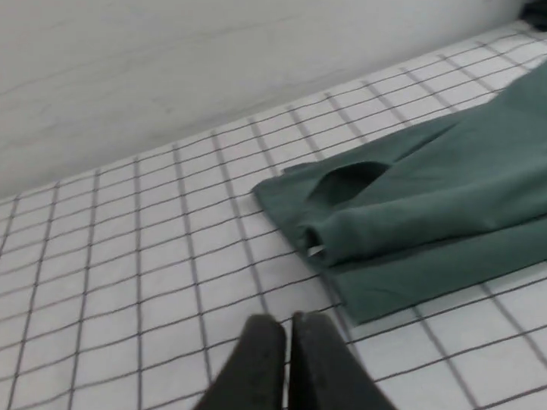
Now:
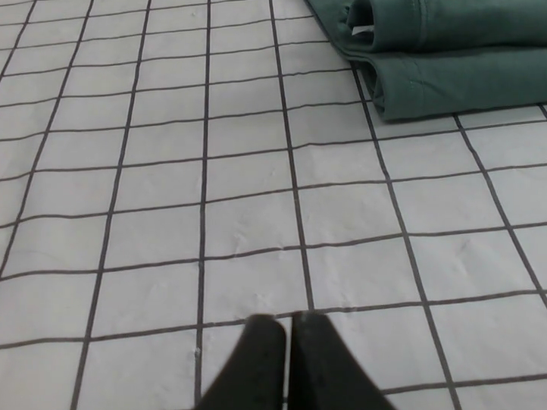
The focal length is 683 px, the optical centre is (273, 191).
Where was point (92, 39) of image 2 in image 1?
[95, 288]
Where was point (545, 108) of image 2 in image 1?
[486, 285]
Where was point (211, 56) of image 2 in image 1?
[199, 285]
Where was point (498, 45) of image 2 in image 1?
[432, 242]
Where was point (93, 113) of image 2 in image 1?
[108, 362]
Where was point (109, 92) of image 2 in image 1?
[118, 338]
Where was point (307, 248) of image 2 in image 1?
out of view
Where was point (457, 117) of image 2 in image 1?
[416, 307]
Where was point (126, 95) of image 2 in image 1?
[134, 339]
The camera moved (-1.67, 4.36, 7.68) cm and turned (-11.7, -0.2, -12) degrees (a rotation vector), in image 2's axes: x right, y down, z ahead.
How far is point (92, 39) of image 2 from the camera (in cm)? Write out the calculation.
In image 1: (95, 288)
Lens distortion: small
Corrected for the turn = (95, 288) rotated by (11.7, 0.2, 12) degrees = (96, 110)
Shift in y = 110 - 39 = 71 px
Pixels from centre = 110 - 191 = -81 px
Depth = (focal length * move down - pixels from centre * move ahead) / shift = (683 * 4.36 - (-81) * 7.68) / 71 = (2977.88 - (-622.08)) / 71 = 3599.96 / 71 = 50.7 cm
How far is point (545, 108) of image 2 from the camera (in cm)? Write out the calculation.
In image 1: (486, 285)
Lens distortion: small
Corrected for the turn = (486, 285) rotated by (11.7, 0.2, 12) degrees = (476, 188)
Shift in y = 188 - 108 = 80 px
Pixels from centre = 188 - 191 = -3 px
Depth = (focal length * move down - pixels from centre * move ahead) / shift = (683 * 4.36 - (-3) * 7.68) / 80 = (2977.88 - (-23.04)) / 80 = 3000.92 / 80 = 37.5 cm
